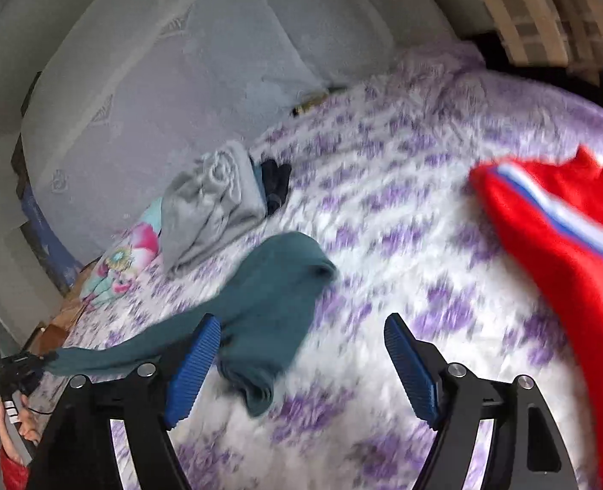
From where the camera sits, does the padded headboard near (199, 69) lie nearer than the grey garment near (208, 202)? No.
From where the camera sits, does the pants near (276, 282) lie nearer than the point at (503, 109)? Yes.
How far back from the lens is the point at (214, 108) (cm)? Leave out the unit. 69.3
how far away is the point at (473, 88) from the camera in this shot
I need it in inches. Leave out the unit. 14.5
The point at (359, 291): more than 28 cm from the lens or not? No.
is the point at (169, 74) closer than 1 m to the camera Yes.
